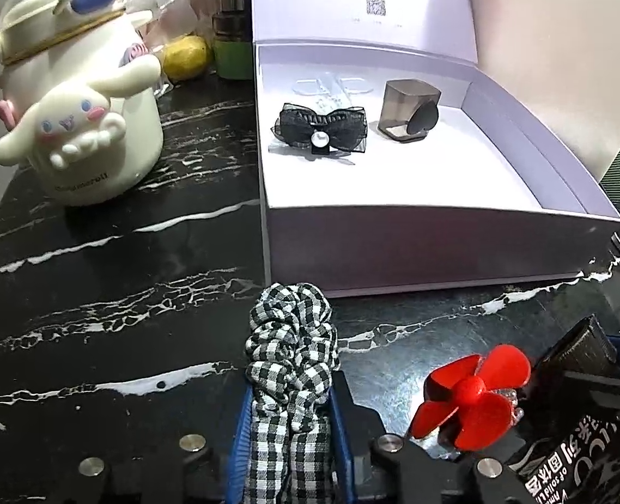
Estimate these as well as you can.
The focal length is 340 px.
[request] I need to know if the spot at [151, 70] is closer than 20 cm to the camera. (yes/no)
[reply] Yes.
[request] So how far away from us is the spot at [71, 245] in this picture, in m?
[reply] 0.172 m.
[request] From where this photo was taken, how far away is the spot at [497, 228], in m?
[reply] 0.135 m.
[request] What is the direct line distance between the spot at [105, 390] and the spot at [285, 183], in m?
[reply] 0.155 m.
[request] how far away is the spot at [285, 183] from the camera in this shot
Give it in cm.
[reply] 20.6 cm.
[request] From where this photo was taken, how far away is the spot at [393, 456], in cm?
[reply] 6.8 cm.
